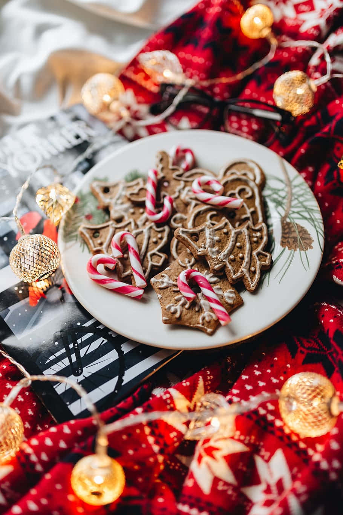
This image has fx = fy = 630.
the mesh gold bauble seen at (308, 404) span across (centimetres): 5.4
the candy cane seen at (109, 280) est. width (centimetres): 2.6
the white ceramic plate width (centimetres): 24.7
